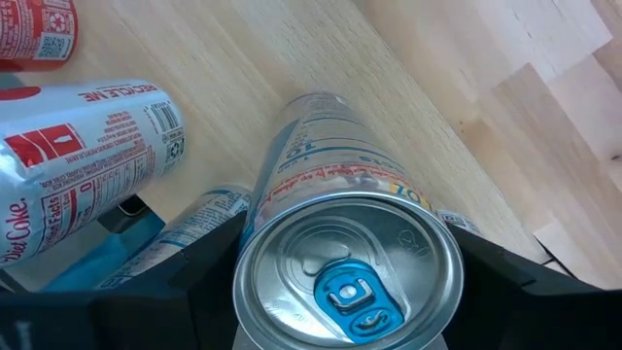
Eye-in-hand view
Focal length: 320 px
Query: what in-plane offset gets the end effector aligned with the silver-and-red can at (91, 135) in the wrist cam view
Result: 101 millimeters left / 25 millimeters up.
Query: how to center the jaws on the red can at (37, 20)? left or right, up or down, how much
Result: 154 millimeters left / 74 millimeters up.
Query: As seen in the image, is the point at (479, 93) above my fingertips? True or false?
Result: True.
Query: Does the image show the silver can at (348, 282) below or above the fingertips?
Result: Below.
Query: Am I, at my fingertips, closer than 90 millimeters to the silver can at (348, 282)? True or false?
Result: True.
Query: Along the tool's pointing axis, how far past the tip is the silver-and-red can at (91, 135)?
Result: Approximately 33 millimeters.
